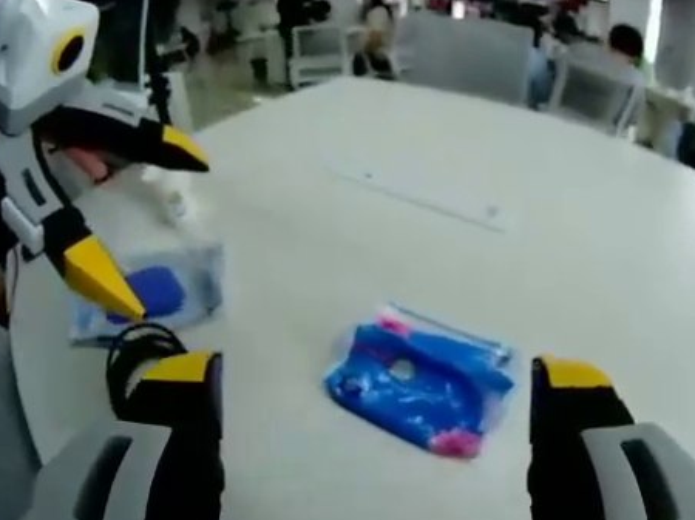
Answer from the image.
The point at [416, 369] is 19 millimeters above the tabletop.
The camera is 251 millimeters above the tabletop.
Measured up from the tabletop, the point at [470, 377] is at 28 millimeters.
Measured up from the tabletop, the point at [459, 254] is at 0 millimeters.
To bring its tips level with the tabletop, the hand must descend 131 millimeters.
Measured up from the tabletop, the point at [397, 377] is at 16 millimeters.
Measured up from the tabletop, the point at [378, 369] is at 17 millimeters.
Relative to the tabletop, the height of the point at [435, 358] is 30 millimeters.
